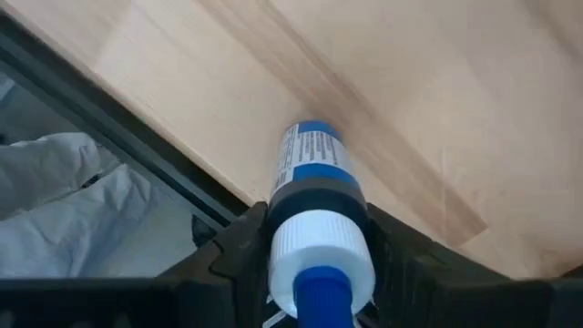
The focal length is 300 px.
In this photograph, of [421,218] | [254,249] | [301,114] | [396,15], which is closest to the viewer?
[254,249]

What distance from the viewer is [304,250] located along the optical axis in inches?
2.82

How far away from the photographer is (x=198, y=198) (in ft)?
0.598

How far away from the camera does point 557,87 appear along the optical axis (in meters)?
0.148

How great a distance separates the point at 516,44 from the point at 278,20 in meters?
0.115

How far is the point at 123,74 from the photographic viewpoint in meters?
0.157

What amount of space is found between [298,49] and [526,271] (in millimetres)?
213

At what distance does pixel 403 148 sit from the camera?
16.7 cm

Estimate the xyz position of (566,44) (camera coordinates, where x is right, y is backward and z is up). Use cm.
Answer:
(13.2, -13.9, 5.7)

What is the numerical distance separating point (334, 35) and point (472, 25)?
6.5 centimetres

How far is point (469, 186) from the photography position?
17.5 cm

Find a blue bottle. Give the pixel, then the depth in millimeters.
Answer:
(313,173), 95 millimeters

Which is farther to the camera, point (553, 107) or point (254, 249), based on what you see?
point (553, 107)

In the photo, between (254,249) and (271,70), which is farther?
(271,70)

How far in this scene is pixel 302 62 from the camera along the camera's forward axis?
0.490 feet

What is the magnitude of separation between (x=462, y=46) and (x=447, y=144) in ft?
0.170

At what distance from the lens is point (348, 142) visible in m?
0.167

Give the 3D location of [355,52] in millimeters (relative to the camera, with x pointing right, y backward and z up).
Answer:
(33, -146, 55)
